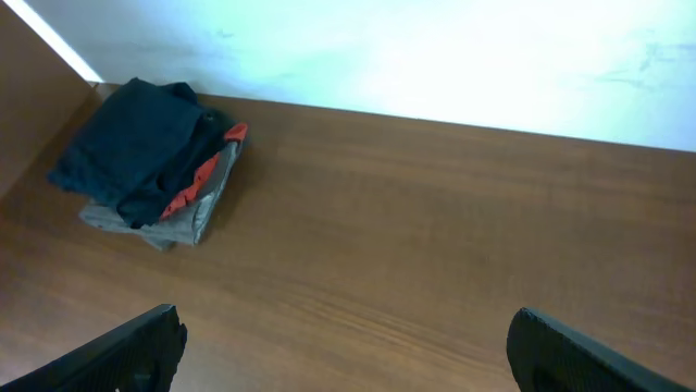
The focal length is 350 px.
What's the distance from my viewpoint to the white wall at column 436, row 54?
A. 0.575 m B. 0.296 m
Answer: A. 0.575 m
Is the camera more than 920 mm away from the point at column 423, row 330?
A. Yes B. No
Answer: B. No
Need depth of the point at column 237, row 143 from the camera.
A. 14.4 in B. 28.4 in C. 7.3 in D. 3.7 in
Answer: B. 28.4 in
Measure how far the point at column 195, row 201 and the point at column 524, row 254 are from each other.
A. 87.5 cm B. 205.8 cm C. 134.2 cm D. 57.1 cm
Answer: D. 57.1 cm
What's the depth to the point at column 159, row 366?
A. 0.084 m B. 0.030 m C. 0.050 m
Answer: A. 0.084 m
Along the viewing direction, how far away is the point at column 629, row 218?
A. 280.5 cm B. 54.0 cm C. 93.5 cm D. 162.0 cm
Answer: B. 54.0 cm
